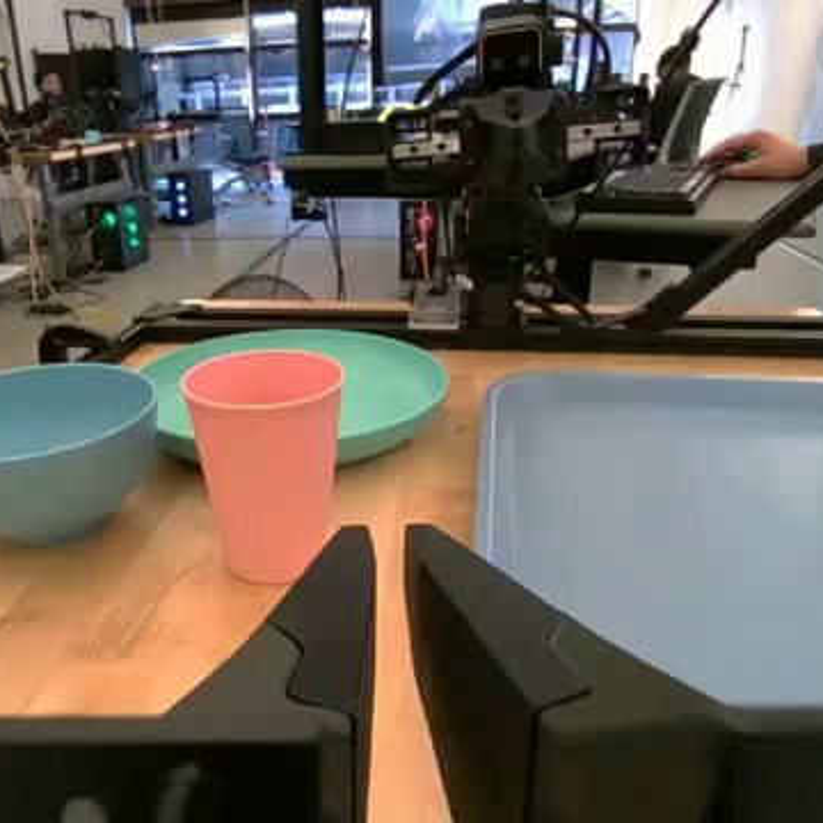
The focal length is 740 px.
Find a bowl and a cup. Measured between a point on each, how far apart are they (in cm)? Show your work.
Bowl: pixel (46, 476), depth ≈ 37.5 cm
Cup: pixel (250, 437), depth ≈ 34.1 cm
Gap across the image ≈ 10.8 cm
Depth gap = 37.5 - 34.1 = 3.4 cm
Total distance = √(gap across the image² + depth gap²) = √(10.8² + 3.4²) = 11.3 cm
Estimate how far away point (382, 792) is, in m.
0.27
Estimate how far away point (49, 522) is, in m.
0.40
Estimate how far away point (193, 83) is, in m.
4.66
